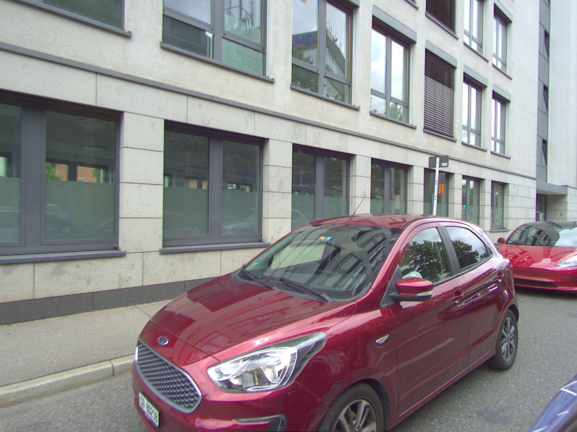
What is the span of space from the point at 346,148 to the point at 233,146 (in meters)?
2.79

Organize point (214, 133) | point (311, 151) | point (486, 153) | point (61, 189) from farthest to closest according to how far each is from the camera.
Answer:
point (486, 153) → point (311, 151) → point (214, 133) → point (61, 189)

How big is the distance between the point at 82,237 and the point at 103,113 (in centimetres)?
176

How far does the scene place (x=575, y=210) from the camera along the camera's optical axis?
77.8ft

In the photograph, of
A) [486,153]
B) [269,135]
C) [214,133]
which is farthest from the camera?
[486,153]

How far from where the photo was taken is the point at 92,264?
4949 mm

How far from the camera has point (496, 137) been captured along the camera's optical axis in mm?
15007

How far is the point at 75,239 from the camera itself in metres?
5.00

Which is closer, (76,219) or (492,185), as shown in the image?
(76,219)

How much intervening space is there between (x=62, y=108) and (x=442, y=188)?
30.7ft

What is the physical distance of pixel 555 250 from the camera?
7.15 metres

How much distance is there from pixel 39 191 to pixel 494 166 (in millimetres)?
15219

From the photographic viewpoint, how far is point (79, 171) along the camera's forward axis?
5024mm

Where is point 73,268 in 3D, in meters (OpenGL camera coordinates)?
(-2.89, -0.67, -4.78)

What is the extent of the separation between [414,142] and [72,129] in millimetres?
8708

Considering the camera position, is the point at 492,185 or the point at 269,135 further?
the point at 492,185

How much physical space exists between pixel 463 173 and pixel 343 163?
605 cm

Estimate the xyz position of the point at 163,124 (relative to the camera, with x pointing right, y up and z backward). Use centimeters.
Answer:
(-196, 137, -555)

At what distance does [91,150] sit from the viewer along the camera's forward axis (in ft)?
16.8

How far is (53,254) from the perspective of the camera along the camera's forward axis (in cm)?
468

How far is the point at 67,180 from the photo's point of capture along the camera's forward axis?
495cm

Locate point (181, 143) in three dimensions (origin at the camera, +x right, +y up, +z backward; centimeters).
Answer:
(-261, 172, -867)

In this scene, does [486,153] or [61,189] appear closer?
[61,189]
